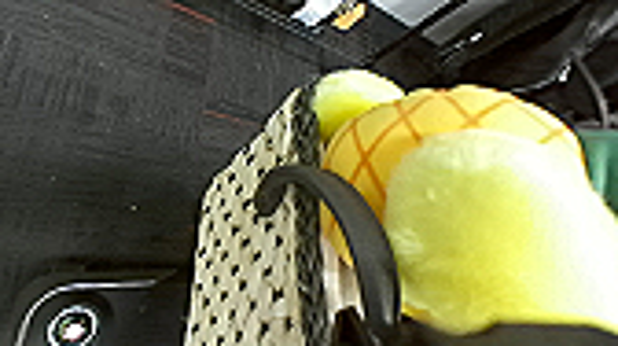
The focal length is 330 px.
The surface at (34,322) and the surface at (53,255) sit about 0.12m from each other.
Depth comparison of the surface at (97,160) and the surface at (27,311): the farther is the surface at (97,160).
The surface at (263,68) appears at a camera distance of 1.05m.
